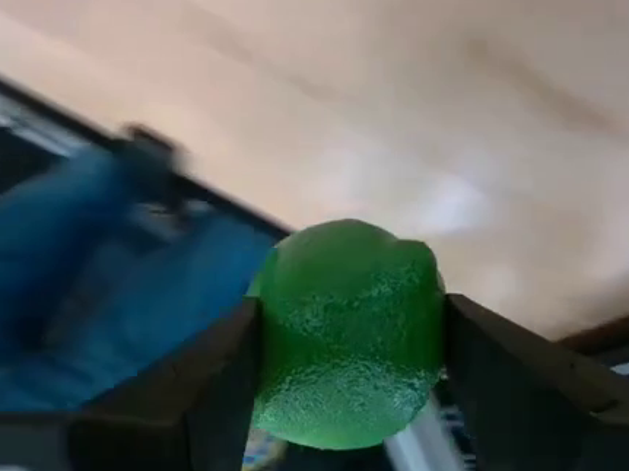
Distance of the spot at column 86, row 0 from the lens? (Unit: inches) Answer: 6.1
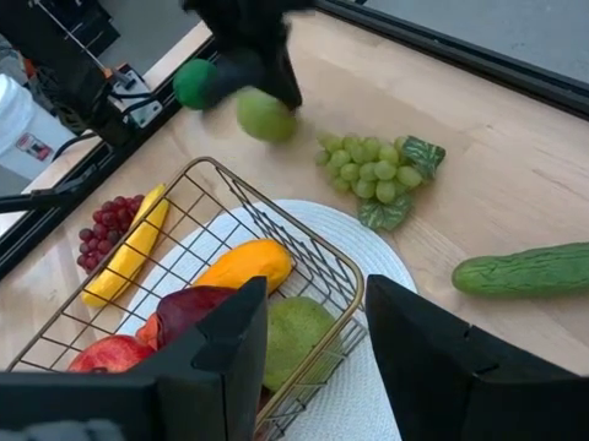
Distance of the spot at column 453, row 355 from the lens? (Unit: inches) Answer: 2.5
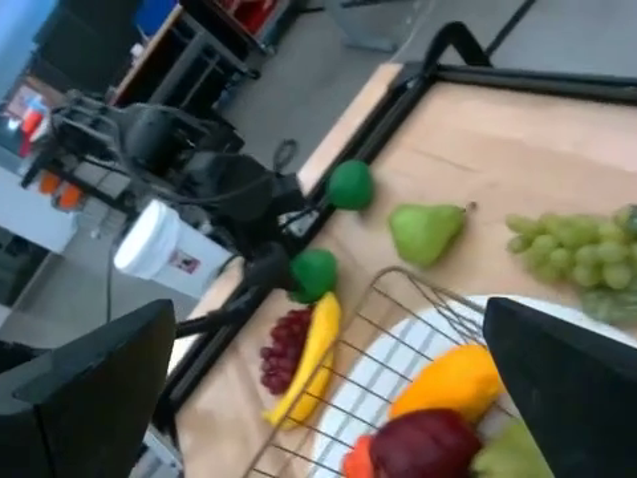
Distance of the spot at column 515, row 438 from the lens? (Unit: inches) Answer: 11.8
